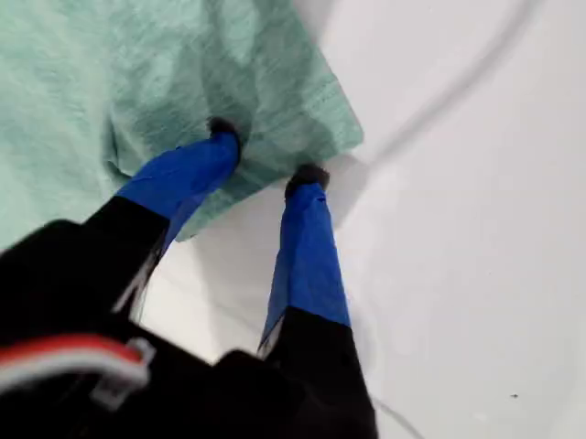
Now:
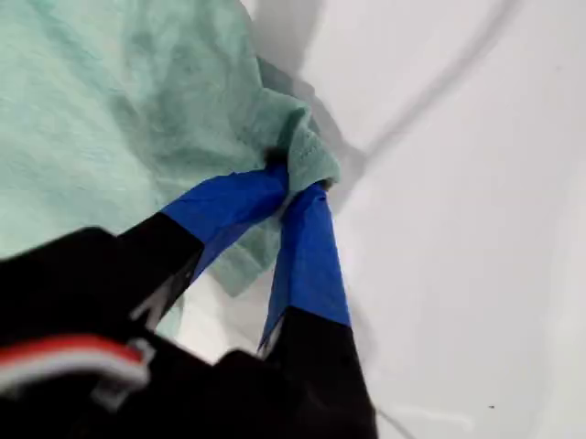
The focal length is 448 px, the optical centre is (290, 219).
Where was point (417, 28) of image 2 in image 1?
out of view
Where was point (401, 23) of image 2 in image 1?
out of view
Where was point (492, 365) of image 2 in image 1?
[499, 360]
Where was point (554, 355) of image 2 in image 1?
[568, 350]
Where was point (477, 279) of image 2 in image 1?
[487, 266]
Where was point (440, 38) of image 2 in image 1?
out of view
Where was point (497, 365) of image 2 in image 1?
[505, 360]
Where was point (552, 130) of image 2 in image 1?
[581, 95]
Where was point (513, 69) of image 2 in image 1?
[539, 23]
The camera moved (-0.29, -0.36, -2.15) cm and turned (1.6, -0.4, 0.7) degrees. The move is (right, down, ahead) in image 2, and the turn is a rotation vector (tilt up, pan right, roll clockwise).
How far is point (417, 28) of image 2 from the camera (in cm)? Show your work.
In image 1: out of view, so can't triangulate
Estimated depth ≈ 16.1 cm
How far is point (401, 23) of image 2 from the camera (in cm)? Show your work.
In image 1: out of view, so can't triangulate
Estimated depth ≈ 16.2 cm
